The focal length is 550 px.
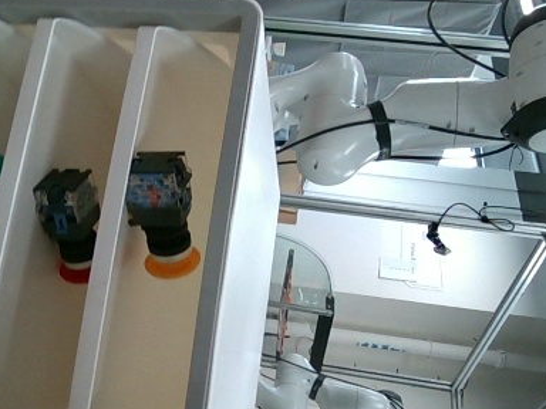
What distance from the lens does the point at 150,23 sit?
341mm

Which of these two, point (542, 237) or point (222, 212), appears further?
point (542, 237)

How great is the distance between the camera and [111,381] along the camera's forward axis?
31.0cm

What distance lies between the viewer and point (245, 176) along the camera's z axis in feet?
1.04

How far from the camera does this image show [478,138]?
82.5 cm

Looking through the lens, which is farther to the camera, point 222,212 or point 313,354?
point 313,354

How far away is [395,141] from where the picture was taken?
2.877ft

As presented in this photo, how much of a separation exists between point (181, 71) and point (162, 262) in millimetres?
121

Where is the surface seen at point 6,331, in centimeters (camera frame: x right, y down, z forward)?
(-16.1, 7.6, 31.3)

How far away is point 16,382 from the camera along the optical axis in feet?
1.04

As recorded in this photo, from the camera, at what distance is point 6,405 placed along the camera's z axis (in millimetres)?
302

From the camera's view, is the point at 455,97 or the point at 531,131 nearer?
the point at 531,131

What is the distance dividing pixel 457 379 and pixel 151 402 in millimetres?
2689

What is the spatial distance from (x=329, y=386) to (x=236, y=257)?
4.744 feet

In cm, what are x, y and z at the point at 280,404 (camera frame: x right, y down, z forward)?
(2.2, 57.0, 154.1)

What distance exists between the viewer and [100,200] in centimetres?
40.7

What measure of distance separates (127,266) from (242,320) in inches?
3.40

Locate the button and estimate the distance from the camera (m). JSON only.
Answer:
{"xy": [164, 222], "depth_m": 0.332}
